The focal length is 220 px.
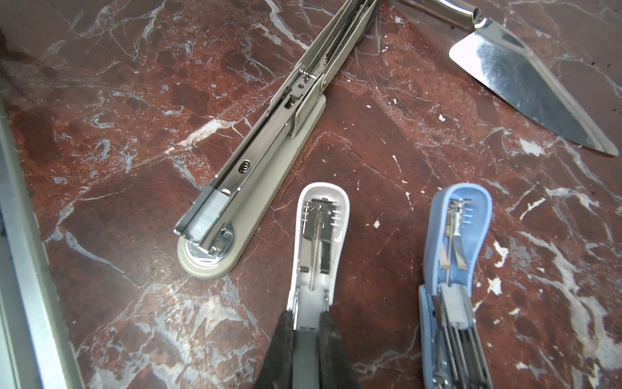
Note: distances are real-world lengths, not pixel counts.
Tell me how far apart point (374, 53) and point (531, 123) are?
6.05 inches

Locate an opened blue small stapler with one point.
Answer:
(454, 242)

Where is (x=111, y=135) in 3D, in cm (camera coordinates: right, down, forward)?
(-14.0, -4.1, 16.0)

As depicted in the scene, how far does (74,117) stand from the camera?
0.163 metres

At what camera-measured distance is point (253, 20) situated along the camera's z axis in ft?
0.713

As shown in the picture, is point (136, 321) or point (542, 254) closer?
point (136, 321)

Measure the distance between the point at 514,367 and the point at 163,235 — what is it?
0.730 feet

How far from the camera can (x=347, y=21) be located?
0.620ft

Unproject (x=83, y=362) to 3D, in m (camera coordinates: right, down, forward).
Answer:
(-0.113, 0.080, 0.112)

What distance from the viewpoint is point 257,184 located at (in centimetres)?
14.3

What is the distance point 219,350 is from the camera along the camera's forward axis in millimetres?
118

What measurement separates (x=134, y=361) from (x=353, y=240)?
0.448ft

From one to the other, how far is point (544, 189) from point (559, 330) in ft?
0.314

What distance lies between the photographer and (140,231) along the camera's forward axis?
0.451ft

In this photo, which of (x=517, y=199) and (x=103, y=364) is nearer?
(x=103, y=364)

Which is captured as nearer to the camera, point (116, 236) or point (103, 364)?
point (103, 364)

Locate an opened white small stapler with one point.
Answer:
[320, 242]

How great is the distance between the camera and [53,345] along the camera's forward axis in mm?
114

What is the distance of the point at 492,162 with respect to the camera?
17.8 cm
